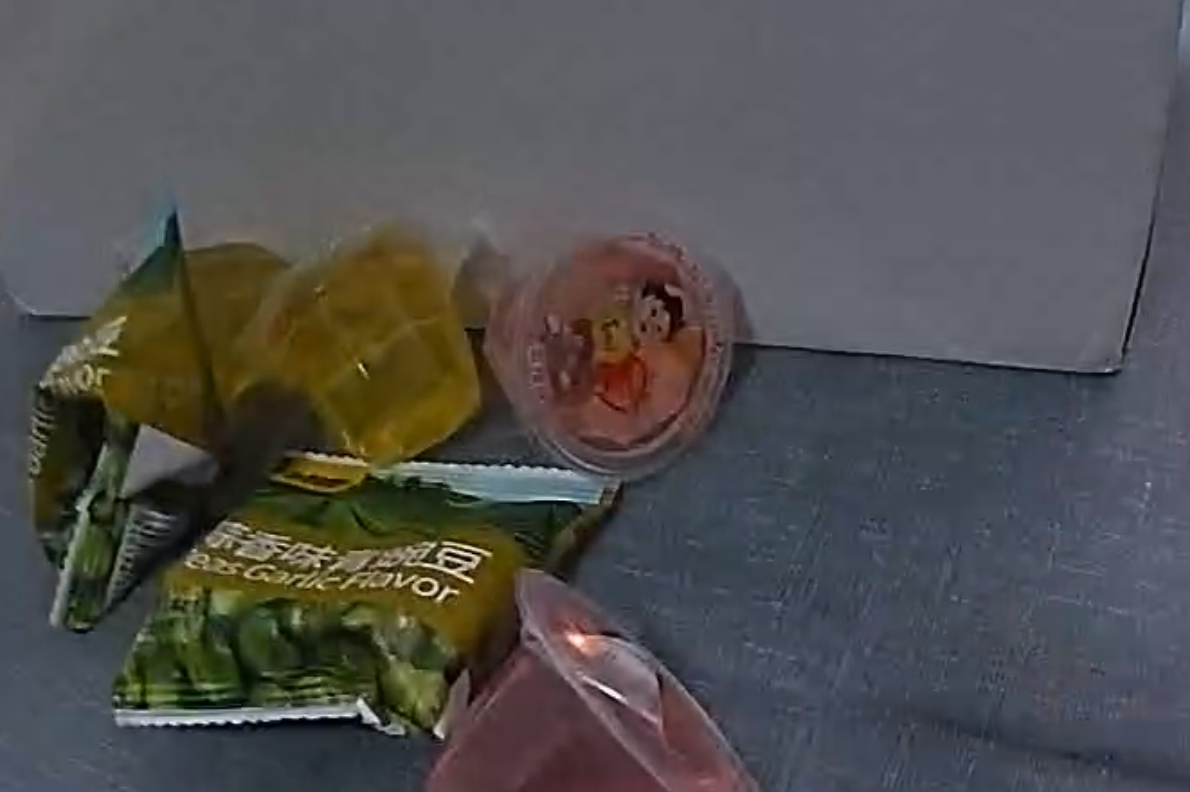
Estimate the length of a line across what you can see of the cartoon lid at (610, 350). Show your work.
True size: about 4.2 cm
Edge pixels: (583, 467), (638, 236)
Size in the image = sqrt((638 - 583)^2 + (467 - 236)^2) = 237 px
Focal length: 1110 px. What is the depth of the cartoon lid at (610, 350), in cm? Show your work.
Distance from the camera = focal length * true size / size in the image = 1110 * 4.2 / 237 = 19.7 cm
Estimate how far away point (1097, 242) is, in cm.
18.8
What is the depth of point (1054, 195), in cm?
18.3
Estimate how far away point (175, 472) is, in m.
0.180
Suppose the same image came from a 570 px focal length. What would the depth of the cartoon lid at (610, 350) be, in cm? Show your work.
Distance from the camera = focal length * true size / size in the image = 570 * 4.2 / 237 = 10.1 cm
